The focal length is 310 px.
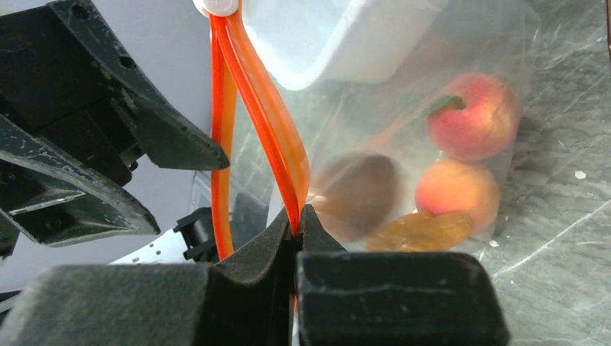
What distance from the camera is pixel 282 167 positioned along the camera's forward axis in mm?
101

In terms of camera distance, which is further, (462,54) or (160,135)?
(462,54)

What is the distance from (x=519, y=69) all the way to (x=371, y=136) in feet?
0.561

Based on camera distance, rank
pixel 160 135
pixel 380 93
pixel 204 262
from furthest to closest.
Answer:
pixel 204 262, pixel 380 93, pixel 160 135

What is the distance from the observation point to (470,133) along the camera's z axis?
250 mm

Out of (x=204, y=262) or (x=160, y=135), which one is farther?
(x=204, y=262)

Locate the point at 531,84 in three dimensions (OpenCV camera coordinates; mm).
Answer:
(199, -79, 280)

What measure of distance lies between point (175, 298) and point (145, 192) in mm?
742

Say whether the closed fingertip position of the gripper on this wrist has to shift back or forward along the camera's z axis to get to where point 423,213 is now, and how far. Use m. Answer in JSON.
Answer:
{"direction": "forward", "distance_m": 0.133}

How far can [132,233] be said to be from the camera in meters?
0.143

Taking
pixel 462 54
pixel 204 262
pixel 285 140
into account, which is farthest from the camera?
pixel 204 262

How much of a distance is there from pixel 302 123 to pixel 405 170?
18.7cm

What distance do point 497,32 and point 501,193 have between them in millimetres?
155

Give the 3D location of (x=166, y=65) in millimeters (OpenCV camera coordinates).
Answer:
(-281, -206, 601)

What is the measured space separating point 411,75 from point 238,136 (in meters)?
0.371

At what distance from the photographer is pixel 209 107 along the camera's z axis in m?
0.696

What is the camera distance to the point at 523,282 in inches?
11.37

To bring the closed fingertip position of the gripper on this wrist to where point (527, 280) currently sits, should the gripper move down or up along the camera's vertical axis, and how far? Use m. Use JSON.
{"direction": "down", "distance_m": 0.082}

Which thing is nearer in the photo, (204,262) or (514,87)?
(514,87)

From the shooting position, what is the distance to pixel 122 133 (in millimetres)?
191

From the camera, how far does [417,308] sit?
0.030 m

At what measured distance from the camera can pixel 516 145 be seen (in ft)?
0.952

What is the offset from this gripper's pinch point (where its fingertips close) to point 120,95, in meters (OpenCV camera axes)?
(-0.098, -0.060, 0.019)

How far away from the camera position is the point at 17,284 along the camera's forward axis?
588mm

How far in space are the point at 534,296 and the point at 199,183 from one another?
0.655 metres

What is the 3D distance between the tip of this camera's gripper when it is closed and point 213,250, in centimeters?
33.0

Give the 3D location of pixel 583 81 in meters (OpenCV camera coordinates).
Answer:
(0.225, -0.074, 0.255)
